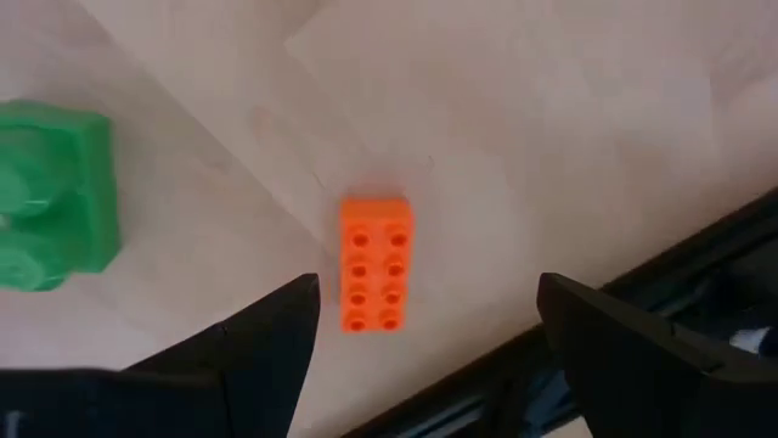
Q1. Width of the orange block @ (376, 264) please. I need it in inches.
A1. 1.2 in

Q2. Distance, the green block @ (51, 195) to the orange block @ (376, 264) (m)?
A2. 0.122 m

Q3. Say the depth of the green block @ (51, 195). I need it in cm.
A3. 13.6 cm

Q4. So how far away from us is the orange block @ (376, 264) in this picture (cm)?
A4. 17.6 cm

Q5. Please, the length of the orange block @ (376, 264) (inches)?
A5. 2.6 in

